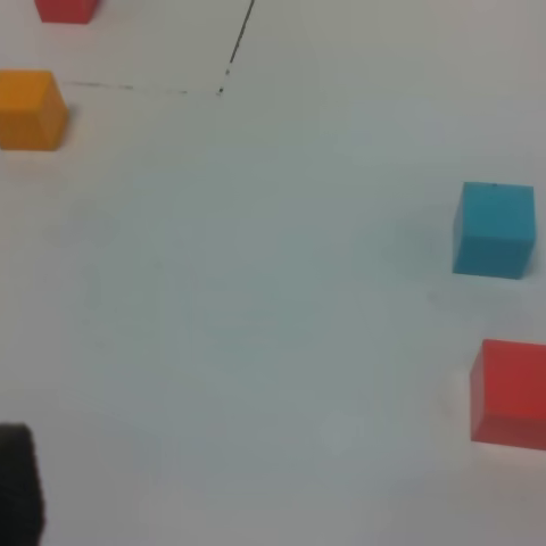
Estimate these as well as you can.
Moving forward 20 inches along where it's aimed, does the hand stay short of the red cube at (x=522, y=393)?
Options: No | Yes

No

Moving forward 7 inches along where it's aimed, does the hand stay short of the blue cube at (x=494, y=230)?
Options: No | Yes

Yes

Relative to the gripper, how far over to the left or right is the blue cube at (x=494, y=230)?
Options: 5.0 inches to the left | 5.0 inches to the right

5.0 inches to the right

